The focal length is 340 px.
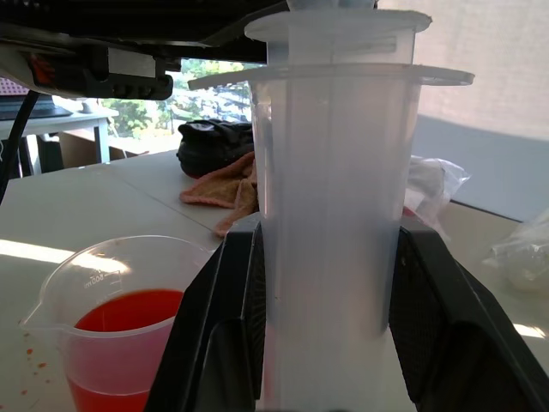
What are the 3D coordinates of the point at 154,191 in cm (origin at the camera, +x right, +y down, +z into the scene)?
(-20.0, -2.4, 58.9)

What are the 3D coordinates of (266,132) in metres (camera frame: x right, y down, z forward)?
(-0.001, -0.016, 0.076)

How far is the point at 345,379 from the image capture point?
0.296 ft

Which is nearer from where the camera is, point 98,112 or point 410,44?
point 410,44

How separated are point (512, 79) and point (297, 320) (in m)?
0.762

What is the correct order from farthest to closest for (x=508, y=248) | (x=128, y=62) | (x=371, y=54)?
(x=508, y=248), (x=128, y=62), (x=371, y=54)

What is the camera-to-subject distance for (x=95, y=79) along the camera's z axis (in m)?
0.099

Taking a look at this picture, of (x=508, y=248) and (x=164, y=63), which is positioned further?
(x=508, y=248)

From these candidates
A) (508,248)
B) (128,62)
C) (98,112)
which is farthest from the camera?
(98,112)

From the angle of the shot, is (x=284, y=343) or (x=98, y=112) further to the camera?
(x=98, y=112)

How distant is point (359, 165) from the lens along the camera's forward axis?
0.237 ft

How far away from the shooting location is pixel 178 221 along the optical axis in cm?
49.8

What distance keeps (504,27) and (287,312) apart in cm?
77.3

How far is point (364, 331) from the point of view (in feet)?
0.281

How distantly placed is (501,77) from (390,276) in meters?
0.746

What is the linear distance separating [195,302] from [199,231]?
0.420 meters

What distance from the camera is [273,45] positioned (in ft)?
0.243

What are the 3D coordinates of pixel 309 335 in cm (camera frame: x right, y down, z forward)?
(1.0, 3.3, 8.7)

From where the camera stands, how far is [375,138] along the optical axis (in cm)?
7.1

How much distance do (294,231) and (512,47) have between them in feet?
2.511

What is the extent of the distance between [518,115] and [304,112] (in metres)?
0.767

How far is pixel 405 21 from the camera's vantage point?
0.068 metres

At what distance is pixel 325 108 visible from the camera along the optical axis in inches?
2.72
